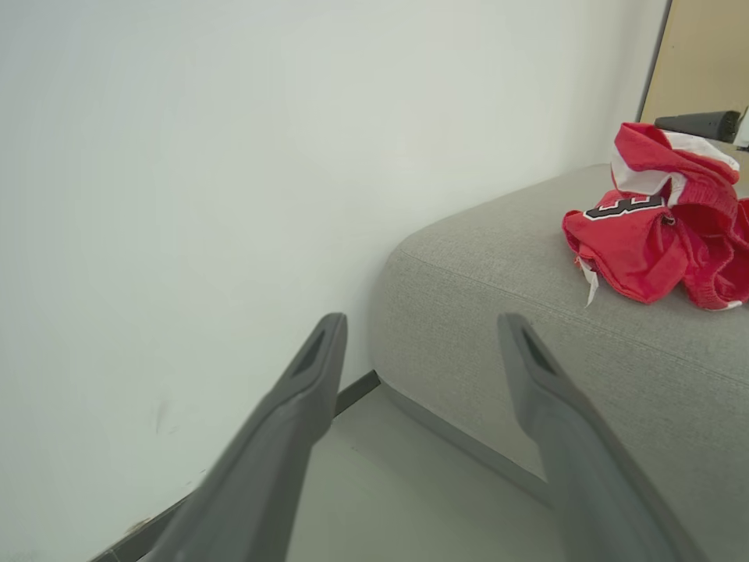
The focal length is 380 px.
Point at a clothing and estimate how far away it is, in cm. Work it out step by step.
Pixel: (668, 232)
Edge pixels: (652, 301), (737, 165)
Size in the image = √((737 − 652)² + (301 − 165)²) = 160 px
Physical size ≈ 15.2 cm
Depth = focal length × physical size / size in the image = 380 × 15.2 / 160 = 36.1 cm
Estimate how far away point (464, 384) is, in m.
0.495
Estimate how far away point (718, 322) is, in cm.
37.2
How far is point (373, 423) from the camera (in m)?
0.661
